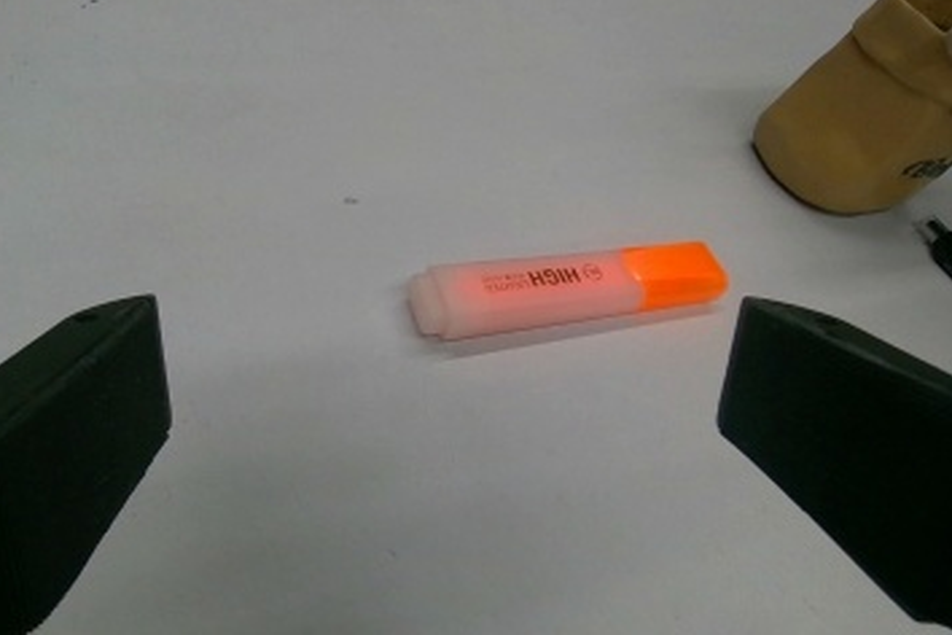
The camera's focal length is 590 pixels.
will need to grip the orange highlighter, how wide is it approx. 2.3 centimetres
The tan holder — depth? approx. 24.0 centimetres
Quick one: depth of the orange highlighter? approx. 19.7 centimetres
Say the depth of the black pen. approx. 26.1 centimetres
